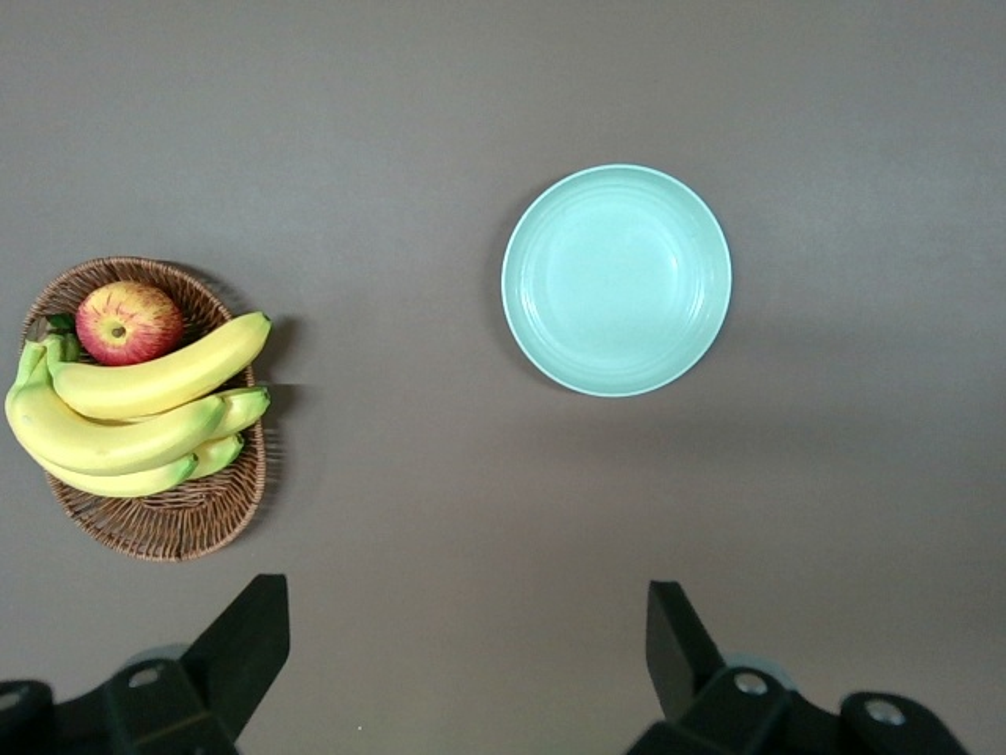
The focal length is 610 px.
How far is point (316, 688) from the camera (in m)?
0.626
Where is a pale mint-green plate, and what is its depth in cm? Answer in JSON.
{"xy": [616, 263], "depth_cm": 54.3}
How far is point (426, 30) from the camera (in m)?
0.511
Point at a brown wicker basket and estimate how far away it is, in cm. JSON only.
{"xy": [186, 522], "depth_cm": 57.8}
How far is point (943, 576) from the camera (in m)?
0.607
